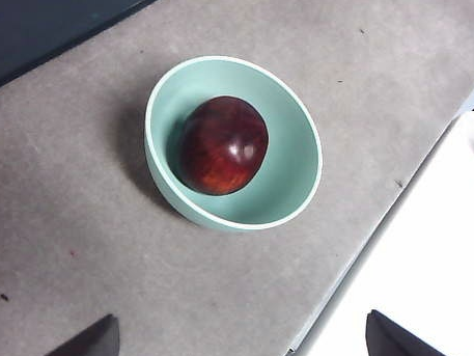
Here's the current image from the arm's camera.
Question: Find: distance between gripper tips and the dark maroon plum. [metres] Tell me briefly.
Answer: 0.178 m from the fingertips.

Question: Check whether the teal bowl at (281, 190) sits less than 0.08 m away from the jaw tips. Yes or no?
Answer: no

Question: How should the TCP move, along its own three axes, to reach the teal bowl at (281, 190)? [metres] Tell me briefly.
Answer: Shift 0.025 m right, 0.029 m down and 0.206 m forward.

